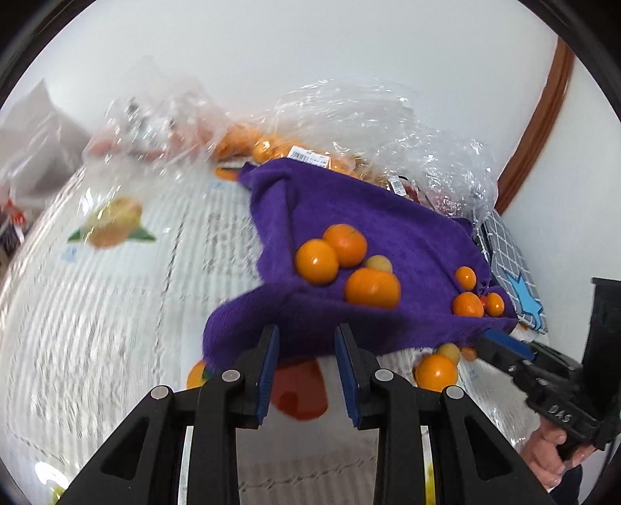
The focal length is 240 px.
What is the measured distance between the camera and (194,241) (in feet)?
0.590

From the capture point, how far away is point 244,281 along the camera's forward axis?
0.568ft

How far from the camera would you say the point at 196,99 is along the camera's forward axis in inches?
8.13

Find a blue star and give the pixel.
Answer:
(527, 300)

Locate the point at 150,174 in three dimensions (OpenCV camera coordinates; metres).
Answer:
(-0.165, -0.100, 0.198)

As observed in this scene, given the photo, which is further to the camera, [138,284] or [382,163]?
[382,163]

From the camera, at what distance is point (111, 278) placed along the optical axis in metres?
0.128

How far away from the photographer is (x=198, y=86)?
0.202m

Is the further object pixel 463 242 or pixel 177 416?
pixel 463 242

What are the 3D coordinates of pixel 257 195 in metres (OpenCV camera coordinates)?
(-0.044, -0.066, 0.206)

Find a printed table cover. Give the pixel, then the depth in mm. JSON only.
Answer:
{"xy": [117, 291], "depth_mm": 125}

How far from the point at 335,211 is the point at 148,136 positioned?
0.785 ft

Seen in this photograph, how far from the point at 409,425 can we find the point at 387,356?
127 millimetres

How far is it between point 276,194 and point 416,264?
7.25 inches

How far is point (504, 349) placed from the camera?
0.413 feet

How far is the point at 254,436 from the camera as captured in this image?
103 mm

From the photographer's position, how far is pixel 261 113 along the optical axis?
0.306 m

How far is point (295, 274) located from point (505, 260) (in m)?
0.488

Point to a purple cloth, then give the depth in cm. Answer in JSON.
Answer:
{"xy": [349, 218], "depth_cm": 28.4}
